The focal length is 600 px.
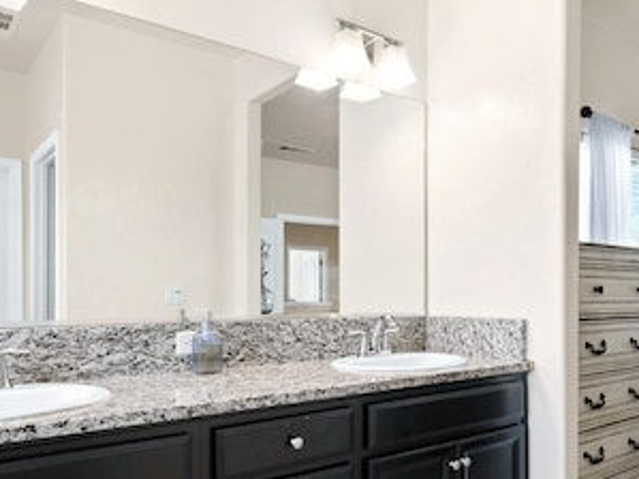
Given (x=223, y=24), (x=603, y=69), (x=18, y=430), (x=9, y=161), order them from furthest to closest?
(x=603, y=69), (x=223, y=24), (x=9, y=161), (x=18, y=430)

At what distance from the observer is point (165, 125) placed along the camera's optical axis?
6.89ft

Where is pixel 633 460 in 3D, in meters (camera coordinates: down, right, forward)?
(1.03, 1.47, 2.56)

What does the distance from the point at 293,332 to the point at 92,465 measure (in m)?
1.04

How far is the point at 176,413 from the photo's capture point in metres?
1.40

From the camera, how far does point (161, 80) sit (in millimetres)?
2091

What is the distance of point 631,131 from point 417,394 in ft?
8.38

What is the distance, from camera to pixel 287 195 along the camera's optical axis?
2.37m

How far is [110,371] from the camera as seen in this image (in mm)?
1878

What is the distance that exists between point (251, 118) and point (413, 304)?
1.00 m

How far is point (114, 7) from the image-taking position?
1.99 metres

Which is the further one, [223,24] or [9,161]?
[223,24]

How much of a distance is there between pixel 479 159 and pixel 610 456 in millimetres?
1428

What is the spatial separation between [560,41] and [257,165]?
117 cm

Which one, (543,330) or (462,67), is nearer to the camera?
(543,330)

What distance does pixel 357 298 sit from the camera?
2462 mm

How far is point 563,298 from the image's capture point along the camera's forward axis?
6.70 ft

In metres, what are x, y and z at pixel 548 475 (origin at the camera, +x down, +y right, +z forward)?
(0.86, 0.84, 2.04)

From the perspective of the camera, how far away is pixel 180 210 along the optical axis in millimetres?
2089

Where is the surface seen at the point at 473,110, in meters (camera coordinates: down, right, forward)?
(-0.51, 0.63, 2.43)

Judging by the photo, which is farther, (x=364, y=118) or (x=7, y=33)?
(x=364, y=118)

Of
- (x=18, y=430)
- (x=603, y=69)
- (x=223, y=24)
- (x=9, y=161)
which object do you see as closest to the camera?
(x=18, y=430)

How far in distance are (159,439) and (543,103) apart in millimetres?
1690
